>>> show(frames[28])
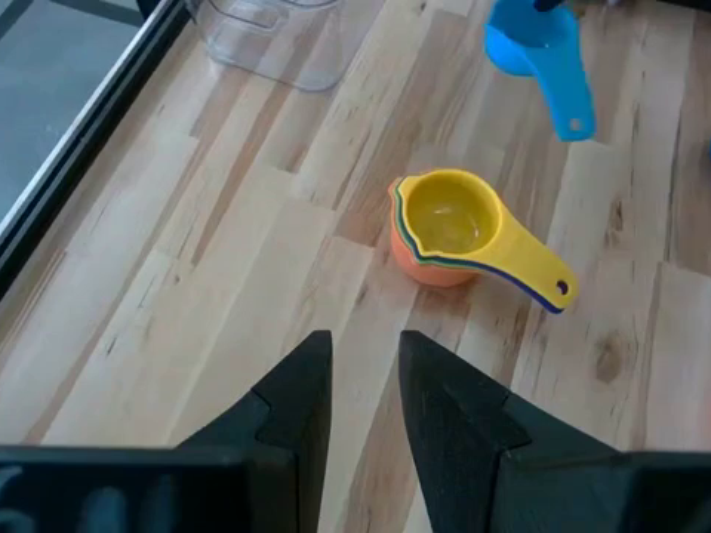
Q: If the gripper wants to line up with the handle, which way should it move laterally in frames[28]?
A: Right
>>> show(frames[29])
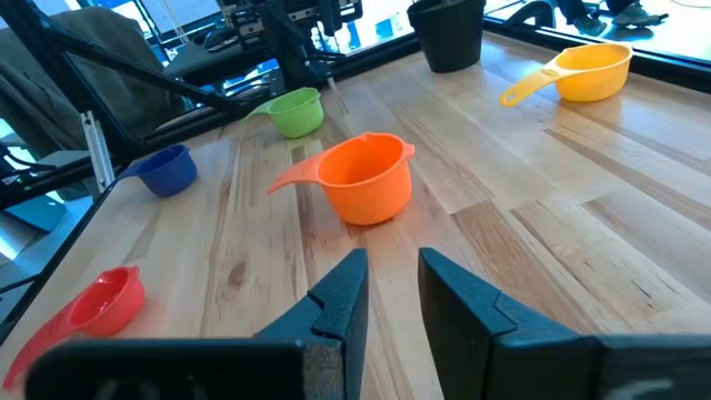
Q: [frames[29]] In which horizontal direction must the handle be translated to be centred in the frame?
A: Left
